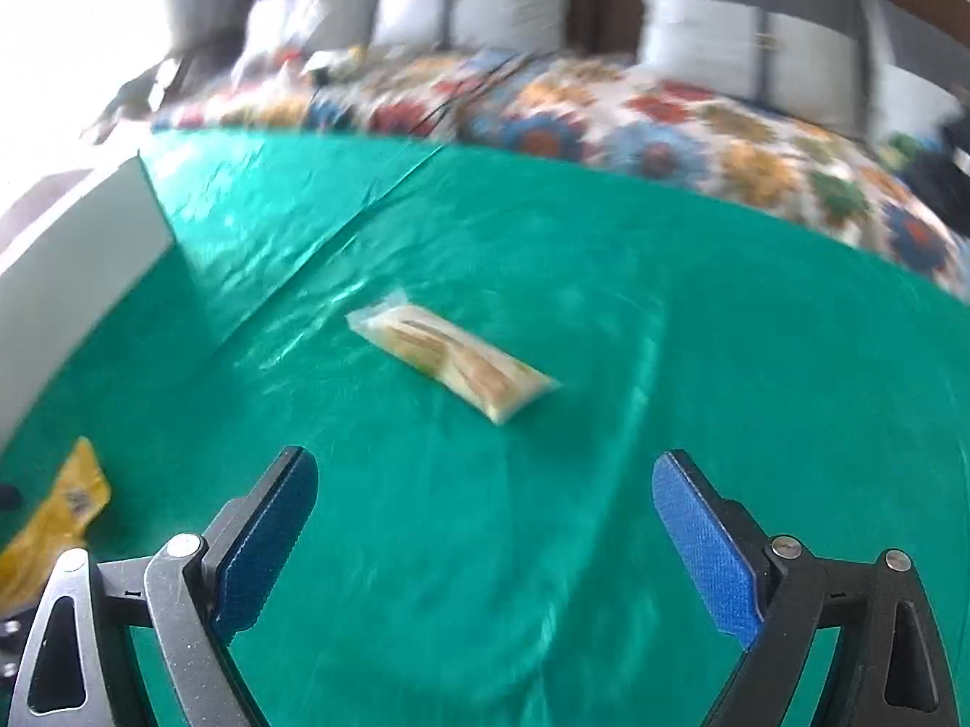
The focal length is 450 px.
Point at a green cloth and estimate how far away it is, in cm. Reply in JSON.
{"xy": [485, 608], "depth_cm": 13.6}
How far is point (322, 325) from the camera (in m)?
0.237
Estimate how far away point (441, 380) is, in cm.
19.9
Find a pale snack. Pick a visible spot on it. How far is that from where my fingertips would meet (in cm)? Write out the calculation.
Where the fingertips would meet: at (485, 451), depth ≈ 12.9 cm
Pale snack: at (481, 373), depth ≈ 18.9 cm
Ahead = object depth − fingertip depth = 18.9 − 12.9 = 6.0 cm
Right of the fingertips ≈ -0.1 cm
Down from the fingertips ≈ -1.7 cm
Straight-line distance = √(ahead² + right² + down²) = √(6.0² + (-0.1)² + (-1.7)²) = 6.2 cm
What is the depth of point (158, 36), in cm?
112.5
